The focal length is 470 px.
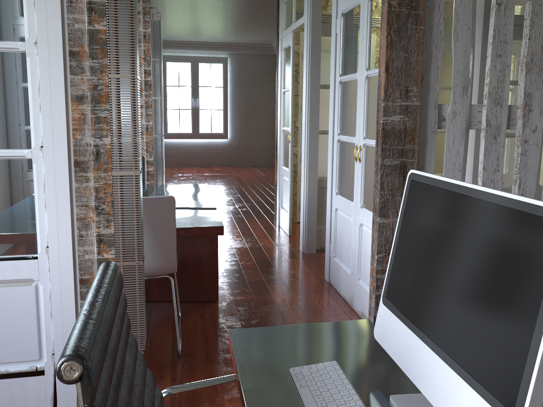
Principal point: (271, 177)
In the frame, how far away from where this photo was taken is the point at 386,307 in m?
1.10

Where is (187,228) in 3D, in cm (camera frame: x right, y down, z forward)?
(-50, 31, 281)

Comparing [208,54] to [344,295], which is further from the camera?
[208,54]

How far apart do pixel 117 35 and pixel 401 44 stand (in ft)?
3.93

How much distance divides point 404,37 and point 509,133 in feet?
7.92

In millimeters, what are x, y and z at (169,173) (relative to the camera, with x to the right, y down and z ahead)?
(-2226, -81, 10293)

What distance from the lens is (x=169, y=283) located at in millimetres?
3327

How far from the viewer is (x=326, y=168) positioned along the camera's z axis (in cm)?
457

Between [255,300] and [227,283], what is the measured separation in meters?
0.40

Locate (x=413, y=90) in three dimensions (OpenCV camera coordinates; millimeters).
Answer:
(636, -386, 2097)

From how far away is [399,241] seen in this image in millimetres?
1096

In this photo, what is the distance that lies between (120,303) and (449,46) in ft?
14.9

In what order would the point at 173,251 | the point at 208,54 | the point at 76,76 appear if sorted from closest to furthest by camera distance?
the point at 76,76 < the point at 173,251 < the point at 208,54

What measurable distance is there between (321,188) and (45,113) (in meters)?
3.05

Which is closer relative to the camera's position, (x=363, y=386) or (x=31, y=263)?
(x=363, y=386)

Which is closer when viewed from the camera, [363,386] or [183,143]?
[363,386]

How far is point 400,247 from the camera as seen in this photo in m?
1.09

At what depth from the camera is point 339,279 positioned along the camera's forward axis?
353 centimetres

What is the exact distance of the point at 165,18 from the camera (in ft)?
27.6

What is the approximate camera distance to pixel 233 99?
11630 millimetres

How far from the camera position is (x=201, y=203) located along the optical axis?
3.54 m

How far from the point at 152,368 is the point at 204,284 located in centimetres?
90

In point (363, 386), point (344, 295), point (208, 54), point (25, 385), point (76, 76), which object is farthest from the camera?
point (208, 54)
